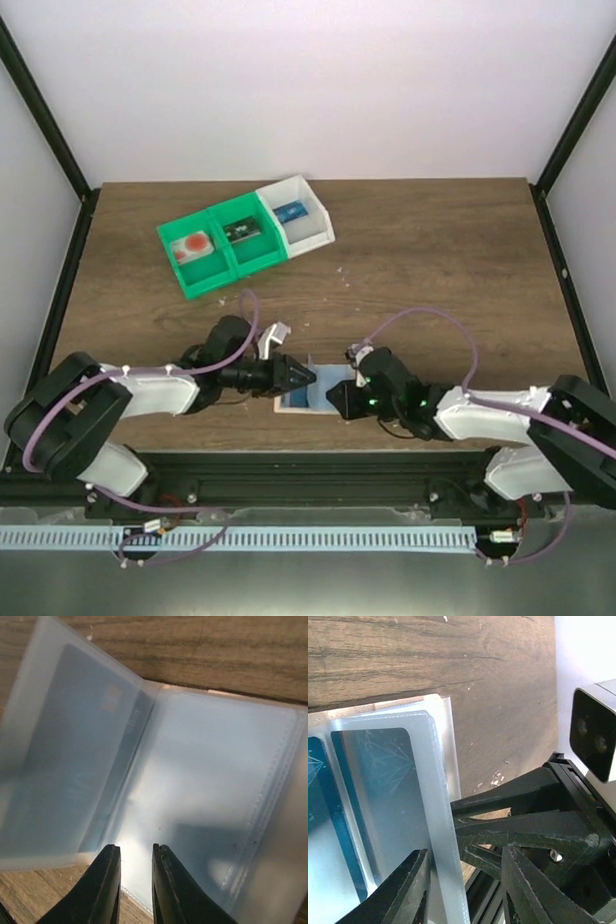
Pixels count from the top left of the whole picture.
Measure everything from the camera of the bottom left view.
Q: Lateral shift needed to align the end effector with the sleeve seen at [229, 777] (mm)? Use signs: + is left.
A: -36
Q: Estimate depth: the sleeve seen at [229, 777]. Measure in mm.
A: 97
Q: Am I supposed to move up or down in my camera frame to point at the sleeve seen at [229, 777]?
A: up
